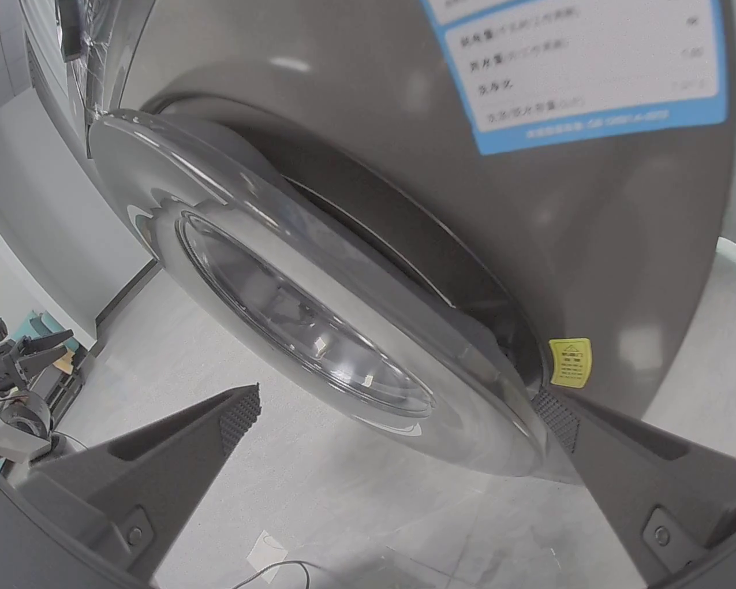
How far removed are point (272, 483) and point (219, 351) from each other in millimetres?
719

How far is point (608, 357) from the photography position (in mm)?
114

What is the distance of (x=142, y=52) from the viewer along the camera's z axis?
0.10 metres

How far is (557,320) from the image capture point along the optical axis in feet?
0.37

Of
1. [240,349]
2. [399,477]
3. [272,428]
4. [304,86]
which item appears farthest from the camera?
[240,349]

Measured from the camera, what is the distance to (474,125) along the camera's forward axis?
0.07 meters

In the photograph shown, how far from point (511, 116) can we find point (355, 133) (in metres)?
0.05

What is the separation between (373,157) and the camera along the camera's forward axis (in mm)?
95

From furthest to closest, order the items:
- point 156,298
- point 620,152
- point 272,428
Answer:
point 156,298 > point 272,428 > point 620,152

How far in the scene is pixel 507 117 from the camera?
62mm

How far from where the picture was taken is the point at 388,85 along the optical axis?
7.1cm

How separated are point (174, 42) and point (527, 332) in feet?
0.68

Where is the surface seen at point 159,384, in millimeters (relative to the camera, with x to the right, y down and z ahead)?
(-1005, 469, 1312)

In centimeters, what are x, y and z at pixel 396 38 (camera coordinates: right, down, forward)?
(0.6, -6.4, 5.8)

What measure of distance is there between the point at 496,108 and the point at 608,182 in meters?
0.04

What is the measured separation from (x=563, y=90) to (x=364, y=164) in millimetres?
67

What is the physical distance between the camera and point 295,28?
0.07 metres

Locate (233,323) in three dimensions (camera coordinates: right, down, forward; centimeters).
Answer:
(-19.2, 4.5, 42.1)

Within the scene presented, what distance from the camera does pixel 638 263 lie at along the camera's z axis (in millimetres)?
73

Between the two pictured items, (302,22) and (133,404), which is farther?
(133,404)

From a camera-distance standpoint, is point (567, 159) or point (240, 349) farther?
point (240, 349)

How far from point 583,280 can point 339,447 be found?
2.414 ft

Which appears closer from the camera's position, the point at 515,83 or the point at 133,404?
the point at 515,83
